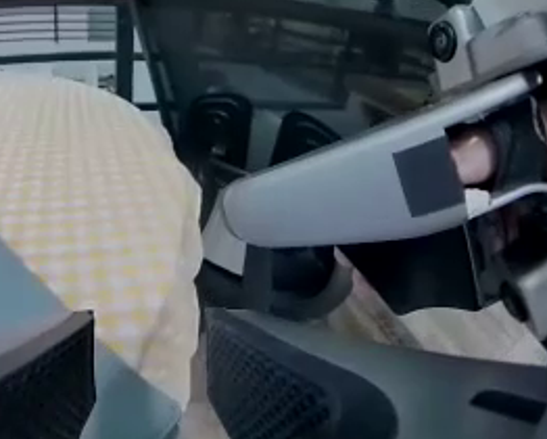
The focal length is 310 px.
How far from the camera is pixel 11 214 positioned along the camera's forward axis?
0.207 meters

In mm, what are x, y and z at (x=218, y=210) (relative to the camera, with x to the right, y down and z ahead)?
(-93, -15, 544)

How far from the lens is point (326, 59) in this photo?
15.25 inches

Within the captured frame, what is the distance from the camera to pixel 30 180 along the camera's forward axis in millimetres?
246

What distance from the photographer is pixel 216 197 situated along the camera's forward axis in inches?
21.15

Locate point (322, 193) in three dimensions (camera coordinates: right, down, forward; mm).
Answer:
(14, -7, 96)

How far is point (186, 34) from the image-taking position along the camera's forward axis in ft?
1.368

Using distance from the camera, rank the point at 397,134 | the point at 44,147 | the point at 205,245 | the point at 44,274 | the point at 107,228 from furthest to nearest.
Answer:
the point at 205,245 > the point at 44,147 > the point at 107,228 > the point at 44,274 > the point at 397,134

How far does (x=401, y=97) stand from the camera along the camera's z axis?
0.395 metres

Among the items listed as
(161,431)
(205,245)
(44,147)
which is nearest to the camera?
(161,431)

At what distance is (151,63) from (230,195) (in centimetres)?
48.1

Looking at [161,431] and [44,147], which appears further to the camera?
[44,147]

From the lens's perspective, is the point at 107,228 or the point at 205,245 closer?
the point at 107,228

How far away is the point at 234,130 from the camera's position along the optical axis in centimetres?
53.8

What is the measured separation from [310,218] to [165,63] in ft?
1.593

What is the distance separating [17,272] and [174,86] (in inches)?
17.10

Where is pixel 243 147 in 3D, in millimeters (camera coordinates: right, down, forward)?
(-50, -128, 560)

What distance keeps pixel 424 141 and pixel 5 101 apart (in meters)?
0.586

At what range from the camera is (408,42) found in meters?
0.340

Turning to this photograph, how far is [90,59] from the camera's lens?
2.578 ft

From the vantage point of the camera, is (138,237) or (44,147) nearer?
(138,237)

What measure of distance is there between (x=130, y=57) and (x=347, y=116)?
29.37 inches
